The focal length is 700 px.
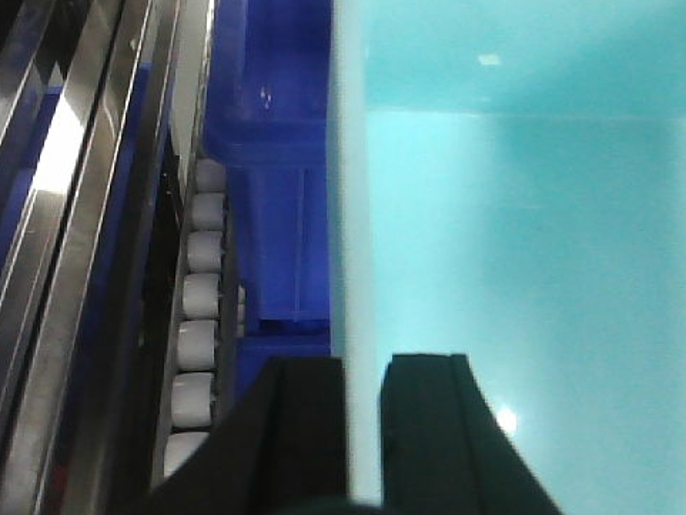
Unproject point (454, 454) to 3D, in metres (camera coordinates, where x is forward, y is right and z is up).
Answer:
(0.088, 0.013, -0.024)

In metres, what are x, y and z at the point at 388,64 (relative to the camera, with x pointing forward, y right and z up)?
(0.256, 0.016, 0.071)

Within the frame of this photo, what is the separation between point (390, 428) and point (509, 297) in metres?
0.137

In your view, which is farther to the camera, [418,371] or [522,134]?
[522,134]

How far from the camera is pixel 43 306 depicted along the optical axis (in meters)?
0.450

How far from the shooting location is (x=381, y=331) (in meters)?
0.235

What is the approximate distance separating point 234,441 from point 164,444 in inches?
15.94

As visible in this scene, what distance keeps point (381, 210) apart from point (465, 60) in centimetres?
6.4

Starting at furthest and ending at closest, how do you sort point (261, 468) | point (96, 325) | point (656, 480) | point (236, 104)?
point (96, 325) → point (236, 104) → point (656, 480) → point (261, 468)

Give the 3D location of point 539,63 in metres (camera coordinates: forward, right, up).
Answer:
(0.250, 0.071, 0.070)

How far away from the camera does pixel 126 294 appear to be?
1.598 feet

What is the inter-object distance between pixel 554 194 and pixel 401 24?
3.13 inches

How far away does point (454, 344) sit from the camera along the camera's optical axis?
227 mm

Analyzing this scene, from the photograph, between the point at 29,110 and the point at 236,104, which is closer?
the point at 236,104

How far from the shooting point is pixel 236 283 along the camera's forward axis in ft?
1.709

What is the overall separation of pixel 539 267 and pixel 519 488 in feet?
0.487

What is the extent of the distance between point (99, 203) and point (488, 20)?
34.6cm

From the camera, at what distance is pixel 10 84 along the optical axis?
1.881 feet

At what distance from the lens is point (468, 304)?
22.5 cm

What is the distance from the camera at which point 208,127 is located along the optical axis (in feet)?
1.100

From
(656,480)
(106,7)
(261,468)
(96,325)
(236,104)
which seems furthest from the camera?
(106,7)

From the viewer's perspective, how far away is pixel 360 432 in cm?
9.5
